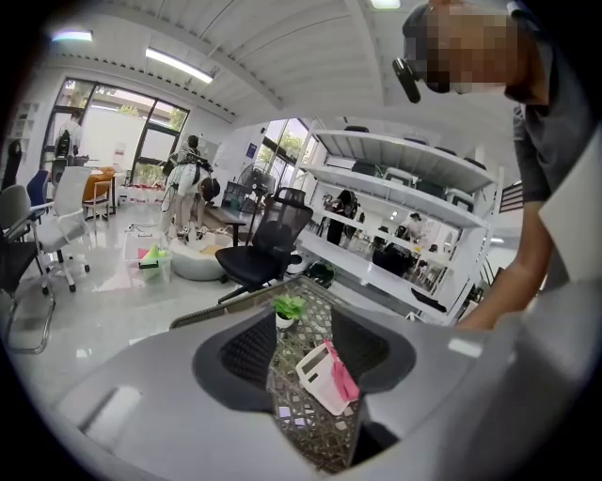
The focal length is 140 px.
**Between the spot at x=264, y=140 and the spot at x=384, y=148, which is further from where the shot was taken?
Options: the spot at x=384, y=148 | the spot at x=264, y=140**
the spot at x=264, y=140

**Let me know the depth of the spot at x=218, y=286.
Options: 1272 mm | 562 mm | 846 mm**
1272 mm

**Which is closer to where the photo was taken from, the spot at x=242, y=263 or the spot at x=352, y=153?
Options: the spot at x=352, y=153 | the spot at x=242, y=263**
the spot at x=242, y=263

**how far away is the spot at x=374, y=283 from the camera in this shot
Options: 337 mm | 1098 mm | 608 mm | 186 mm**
1098 mm

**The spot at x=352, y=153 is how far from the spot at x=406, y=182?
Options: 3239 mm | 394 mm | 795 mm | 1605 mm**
795 mm

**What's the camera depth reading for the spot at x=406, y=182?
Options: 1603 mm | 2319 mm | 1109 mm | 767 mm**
1109 mm

